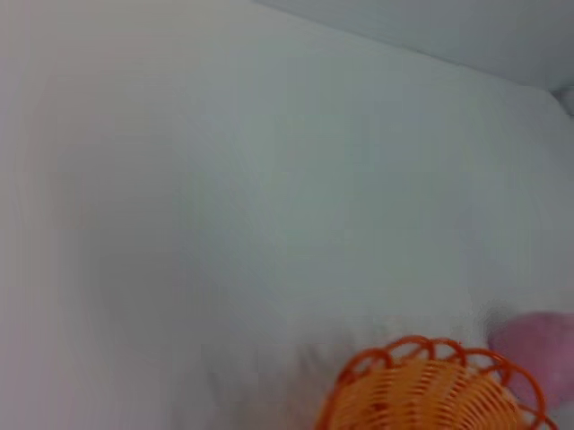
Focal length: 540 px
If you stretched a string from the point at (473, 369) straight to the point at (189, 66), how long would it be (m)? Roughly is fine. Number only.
0.24
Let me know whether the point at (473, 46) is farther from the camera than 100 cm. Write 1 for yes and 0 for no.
0
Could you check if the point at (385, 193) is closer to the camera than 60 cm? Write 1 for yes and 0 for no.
1
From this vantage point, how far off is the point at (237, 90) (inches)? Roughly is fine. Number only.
14
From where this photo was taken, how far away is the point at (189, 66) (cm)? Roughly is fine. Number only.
34
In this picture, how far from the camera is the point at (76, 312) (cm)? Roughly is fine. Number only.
22
